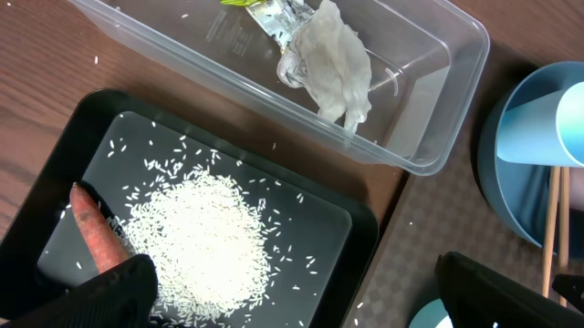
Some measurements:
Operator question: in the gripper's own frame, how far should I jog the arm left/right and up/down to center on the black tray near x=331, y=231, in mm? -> Go 38 mm to the right and 120 mm down.
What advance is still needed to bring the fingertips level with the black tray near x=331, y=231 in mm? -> The black tray: 168 mm.
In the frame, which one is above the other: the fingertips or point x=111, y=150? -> Point x=111, y=150 appears above the fingertips in the frame.
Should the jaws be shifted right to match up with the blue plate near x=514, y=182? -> yes
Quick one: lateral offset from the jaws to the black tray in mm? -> 38 mm to the right, approximately.
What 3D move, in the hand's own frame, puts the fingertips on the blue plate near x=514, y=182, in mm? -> In the tool frame, the offset from the fingertips to the blue plate near x=514, y=182 is 252 mm to the right, 94 mm down and 222 mm forward.
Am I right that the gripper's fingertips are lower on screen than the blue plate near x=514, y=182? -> Yes.
